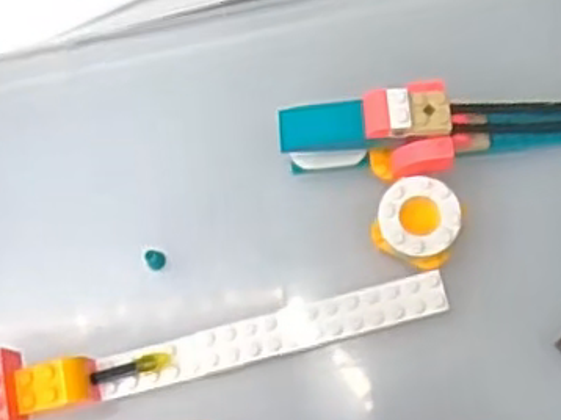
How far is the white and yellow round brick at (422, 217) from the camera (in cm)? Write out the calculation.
Opposite edges: (439, 179), (399, 259)
Real size ~ 3.5 cm
Apparent size = sqrt((439 - 399)**2 + (259 - 179)**2) = 89 px
Focal length ~ 930 px
Distance = focal length * real size / apparent size = 930 * 3.5 / 89 = 36.6 cm
